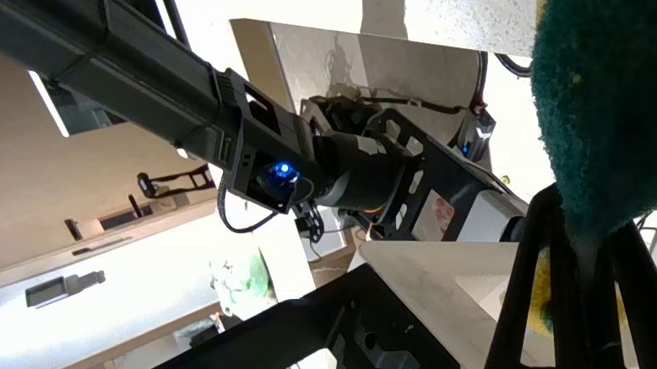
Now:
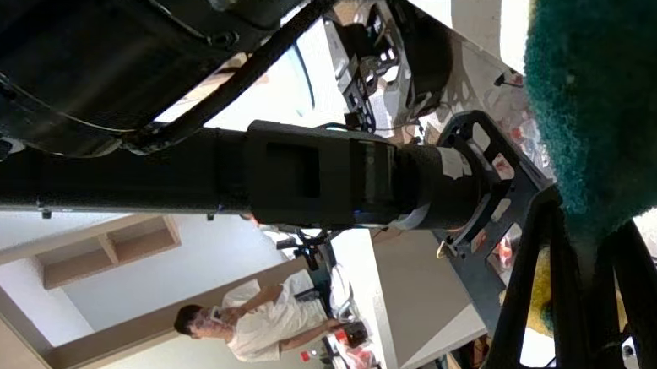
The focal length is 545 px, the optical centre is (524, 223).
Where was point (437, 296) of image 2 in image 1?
out of view
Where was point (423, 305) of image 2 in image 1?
out of view
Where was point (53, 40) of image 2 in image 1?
out of view
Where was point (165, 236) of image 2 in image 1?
out of view
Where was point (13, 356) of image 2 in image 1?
out of view
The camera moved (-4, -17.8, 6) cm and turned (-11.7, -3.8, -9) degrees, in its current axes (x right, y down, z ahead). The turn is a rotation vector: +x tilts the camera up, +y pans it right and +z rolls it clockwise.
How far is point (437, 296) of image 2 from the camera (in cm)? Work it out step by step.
In image 1: out of view, so can't triangulate
Depth by eye ≈ 162.3 cm
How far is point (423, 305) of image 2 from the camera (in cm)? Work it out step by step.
In image 1: out of view, so can't triangulate
Depth by eye ≈ 159.6 cm
